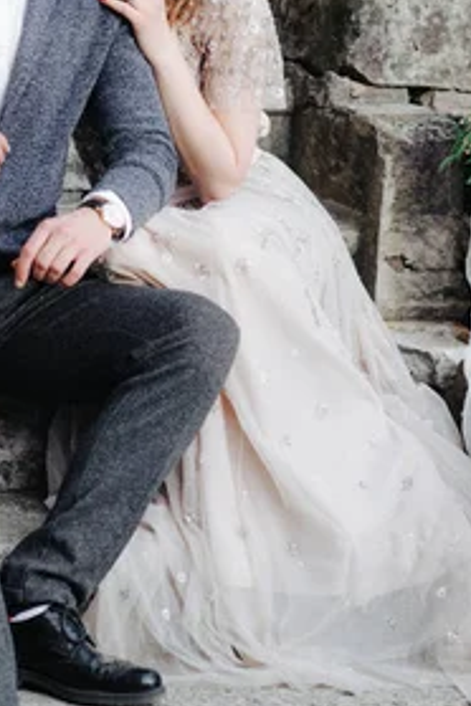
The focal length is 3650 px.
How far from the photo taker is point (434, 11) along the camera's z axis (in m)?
7.22

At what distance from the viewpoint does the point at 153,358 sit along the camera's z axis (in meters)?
6.07

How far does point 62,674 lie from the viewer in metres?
5.82

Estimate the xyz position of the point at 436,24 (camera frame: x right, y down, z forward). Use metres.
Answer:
(0.40, -0.65, 7.25)

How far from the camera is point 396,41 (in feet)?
23.7

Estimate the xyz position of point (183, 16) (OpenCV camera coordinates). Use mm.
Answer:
(-96, -623, 6734)

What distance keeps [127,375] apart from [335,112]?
1394 mm

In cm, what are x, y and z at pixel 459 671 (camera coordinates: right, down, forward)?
(38, 54, 625)

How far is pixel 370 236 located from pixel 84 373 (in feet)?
3.57

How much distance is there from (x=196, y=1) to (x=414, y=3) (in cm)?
62

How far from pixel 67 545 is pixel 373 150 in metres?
1.51

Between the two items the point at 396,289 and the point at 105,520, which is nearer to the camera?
the point at 105,520

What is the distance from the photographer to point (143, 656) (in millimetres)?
6121

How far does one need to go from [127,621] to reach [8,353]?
0.52 meters

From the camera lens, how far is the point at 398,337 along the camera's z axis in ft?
23.1

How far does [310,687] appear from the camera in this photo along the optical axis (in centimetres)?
605

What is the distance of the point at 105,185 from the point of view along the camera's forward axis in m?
6.28

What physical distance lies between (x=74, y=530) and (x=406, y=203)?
4.76ft

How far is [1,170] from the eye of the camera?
20.4 ft

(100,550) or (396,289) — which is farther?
(396,289)

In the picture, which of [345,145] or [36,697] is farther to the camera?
[345,145]
